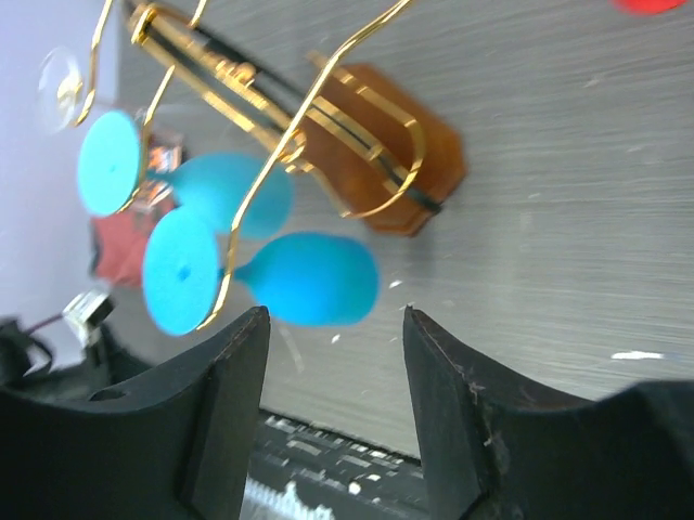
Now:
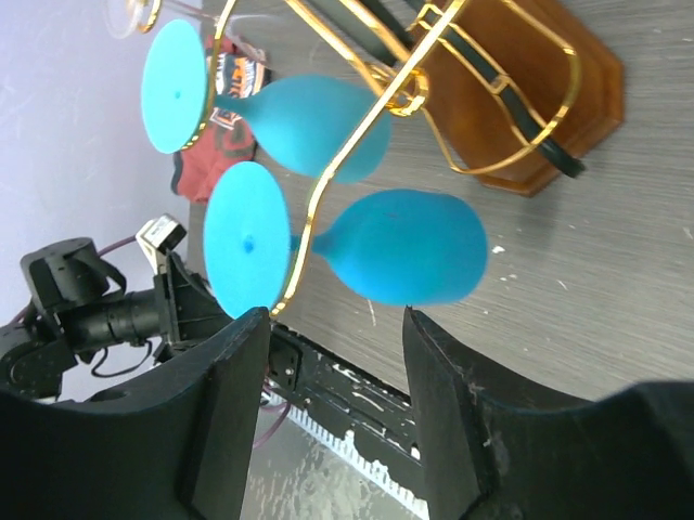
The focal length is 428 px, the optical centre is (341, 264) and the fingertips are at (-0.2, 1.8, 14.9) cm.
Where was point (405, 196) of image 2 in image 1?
[310, 236]
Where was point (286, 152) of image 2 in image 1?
[206, 209]
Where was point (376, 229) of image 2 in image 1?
[288, 259]
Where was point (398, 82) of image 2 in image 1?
[286, 138]
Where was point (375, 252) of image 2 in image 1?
[288, 278]
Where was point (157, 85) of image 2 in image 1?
[94, 162]
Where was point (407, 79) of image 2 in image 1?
[292, 135]
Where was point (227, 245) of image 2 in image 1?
[165, 277]
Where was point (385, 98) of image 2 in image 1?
[278, 149]
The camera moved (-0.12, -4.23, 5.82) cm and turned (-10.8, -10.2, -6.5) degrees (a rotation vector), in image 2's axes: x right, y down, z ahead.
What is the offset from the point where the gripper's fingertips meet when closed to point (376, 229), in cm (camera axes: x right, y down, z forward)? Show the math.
Same point in image 1: (288, 259)
Lens distortion: small
With the camera's turn undone = (288, 259) rotated by (10.8, 10.2, 6.5) degrees = (370, 176)
Shift in y = 176 - 229 = -53 px
Pixels from centre = 176 - 264 = -88 px
Depth = (focal length * move down - pixels from centre * move ahead) / shift = (428 * (-4.23) - (-88) * 5.82) / (-53) = (-1810.44 - (-512.16)) / (-53) = -1298.28 / (-53) = 24.5 cm
Right of the camera = (x - centre x) * depth / focal length = (376 - 341) * 24.5 / 428 = 2.0 cm
Down from the camera = (y - centre y) * depth / focal length = (229 - 264) * 24.5 / 428 = -2.0 cm
Offset = (right, down, depth) - fingertips = (2.0, -2.0, 24.5) - (-0.2, 1.8, 14.9) = (2.2, -3.8, 9.6) cm
Between the fingers? no
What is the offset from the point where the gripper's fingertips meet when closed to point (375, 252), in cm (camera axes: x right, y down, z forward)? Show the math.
Same point in image 1: (288, 278)
Lens distortion: small
With the camera's turn undone = (288, 278) rotated by (10.8, 10.2, 6.5) degrees = (368, 195)
Shift in y = 195 - 252 = -57 px
Pixels from centre = 195 - 264 = -69 px
Depth = (focal length * move down - pixels from centre * move ahead) / shift = (428 * (-4.23) - (-69) * 5.82) / (-57) = (-1810.44 - (-401.58)) / (-57) = -1408.86 / (-57) = 24.7 cm
Right of the camera = (x - centre x) * depth / focal length = (375 - 341) * 24.7 / 428 = 2.0 cm
Down from the camera = (y - centre y) * depth / focal length = (252 - 264) * 24.7 / 428 = -0.7 cm
Offset = (right, down, depth) - fingertips = (2.0, -0.7, 24.7) - (-0.2, 1.8, 14.9) = (2.2, -2.5, 9.8) cm
Between the fingers? no
